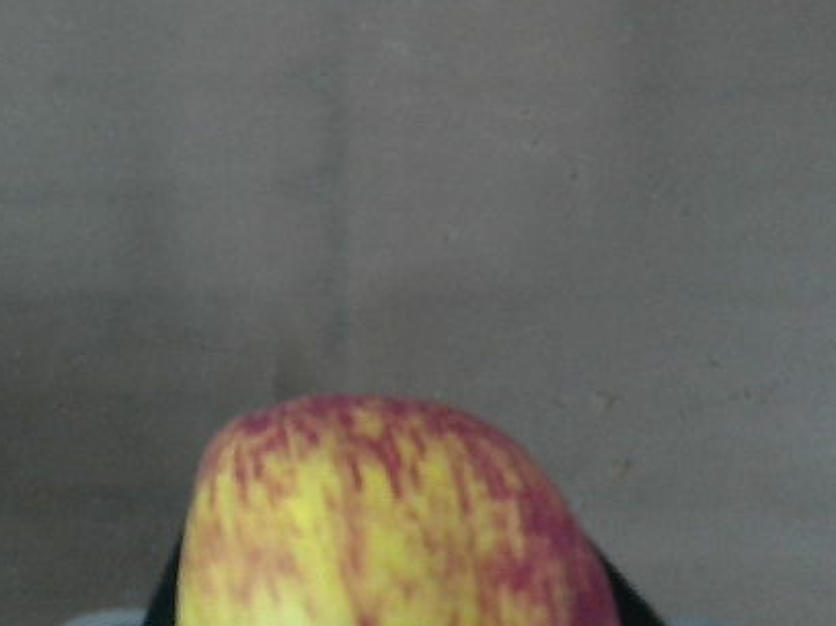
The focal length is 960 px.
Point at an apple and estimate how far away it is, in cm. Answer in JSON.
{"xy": [395, 585], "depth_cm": 11.0}
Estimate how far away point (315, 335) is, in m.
0.184
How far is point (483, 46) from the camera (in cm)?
17.6
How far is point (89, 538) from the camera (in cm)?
18.9
